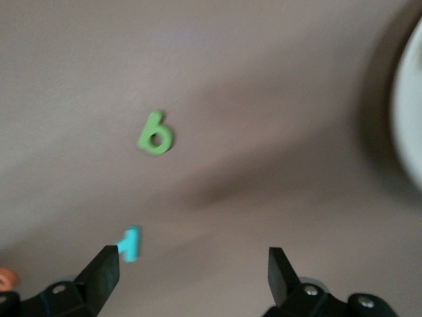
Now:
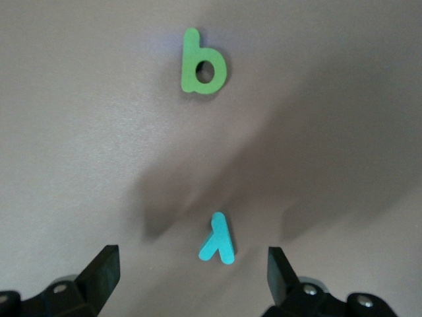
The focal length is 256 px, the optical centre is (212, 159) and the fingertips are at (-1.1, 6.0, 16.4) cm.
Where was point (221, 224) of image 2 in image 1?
[134, 234]
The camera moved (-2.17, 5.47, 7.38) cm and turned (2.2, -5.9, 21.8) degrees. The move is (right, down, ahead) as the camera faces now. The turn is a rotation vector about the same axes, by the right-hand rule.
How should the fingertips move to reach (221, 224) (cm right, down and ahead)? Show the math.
Same point in image 1: (134, 234)
Lens distortion: small
Corrected for the turn = (134, 234) rotated by (-2.2, 5.9, -21.8) degrees = (195, 262)
Shift in y = 262 - 224 = 38 px
Pixels from centre = 262 - 159 = 103 px
Depth = (focal length * move down - pixels from centre * move ahead) / shift = (256 * 5.47 - 103 * 7.38) / 38 = (1400.32 - 760.14) / 38 = 640.18 / 38 = 16.8 cm
Right of the camera = (x - centre x) * depth / focal length = (221 - 212) * 16.8 / 256 = 0.6 cm
Down from the camera = (y - centre y) * depth / focal length = (224 - 159) * 16.8 / 256 = 4.3 cm
From the fingertips = (right, down, depth) - fingertips = (0.6, 4.3, 16.8) - (-1.1, 6.0, 16.4) = (1.7, -1.7, 0.4) cm
Is that point where the fingertips would close? maybe
